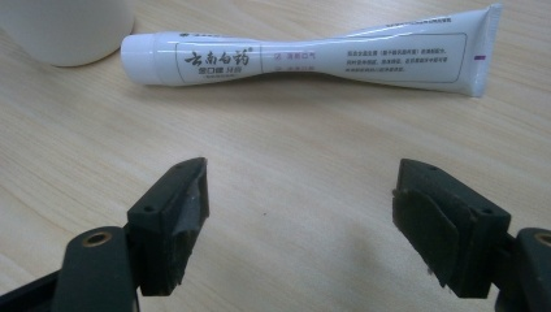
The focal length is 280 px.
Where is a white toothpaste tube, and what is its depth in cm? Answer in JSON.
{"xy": [312, 59], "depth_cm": 14.2}
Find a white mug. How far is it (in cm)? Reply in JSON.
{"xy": [66, 29], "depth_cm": 15.5}
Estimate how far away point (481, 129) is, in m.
0.151
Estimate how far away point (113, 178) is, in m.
0.141
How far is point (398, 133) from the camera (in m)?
0.151
